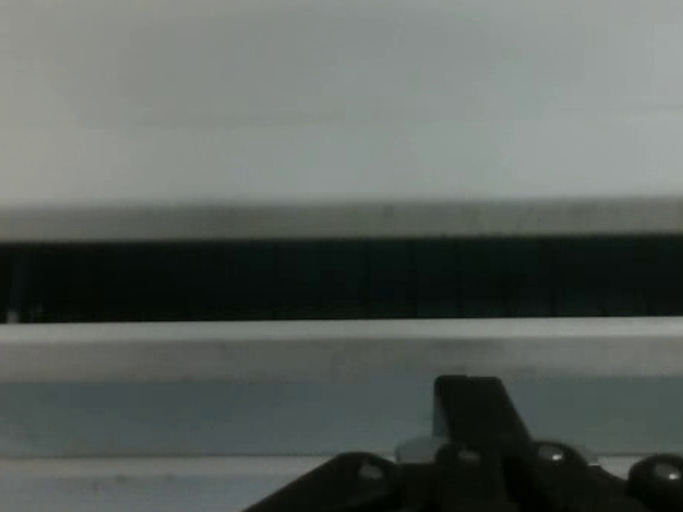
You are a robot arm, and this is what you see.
- nearer of the spot at pixel <581, 150> and the spot at pixel <461, 470>: spot at pixel <461, 470>
- the spot at pixel <131, 206> depth (mm): 190
- the spot at pixel <183, 60> z distance from camera (mm): 203
